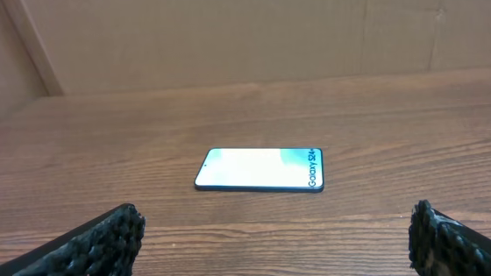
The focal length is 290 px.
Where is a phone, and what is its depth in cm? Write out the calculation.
Pixel: (238, 169)
Edges: (199, 170), (323, 170)
Apparent span = 323 − 199 = 124 px
Real span ≈ 16.0 cm
Distance = focal length × real span ÷ apparent span = 290 × 16.0 ÷ 124 = 37.4 cm
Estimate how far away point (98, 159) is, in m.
0.428
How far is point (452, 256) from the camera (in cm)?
7.4
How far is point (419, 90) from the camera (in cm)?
53.1
